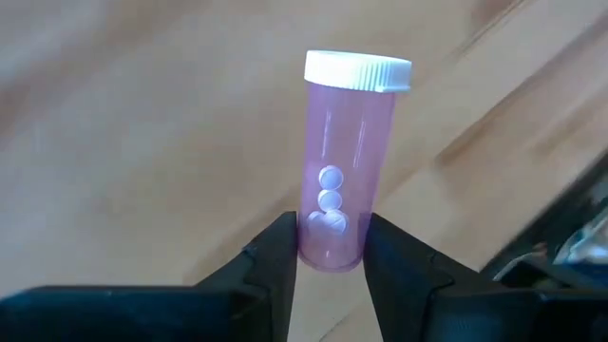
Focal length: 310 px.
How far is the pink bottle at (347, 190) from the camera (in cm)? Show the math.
Physical size ~ 6.4 cm
Endpoints: (341, 271), (359, 53)
Apparent size = sqrt((359 - 341)**2 + (271 - 53)**2) = 219 px
Depth = focal length * physical size / apparent size = 310 * 6.4 / 219 = 9.1 cm
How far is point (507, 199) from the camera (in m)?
0.193
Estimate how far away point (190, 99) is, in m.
0.119
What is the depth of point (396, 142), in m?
0.155
